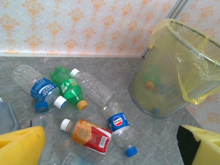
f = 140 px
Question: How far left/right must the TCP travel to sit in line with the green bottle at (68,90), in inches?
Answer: left 4.7 inches

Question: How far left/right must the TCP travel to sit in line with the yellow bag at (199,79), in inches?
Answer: right 8.7 inches

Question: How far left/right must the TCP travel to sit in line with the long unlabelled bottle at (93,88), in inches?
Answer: left 2.2 inches

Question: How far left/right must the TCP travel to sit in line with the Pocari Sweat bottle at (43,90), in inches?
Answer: left 6.9 inches

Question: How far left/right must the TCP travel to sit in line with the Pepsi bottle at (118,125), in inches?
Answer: right 1.0 inches

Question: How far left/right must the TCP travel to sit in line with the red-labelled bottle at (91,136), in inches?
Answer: left 1.7 inches

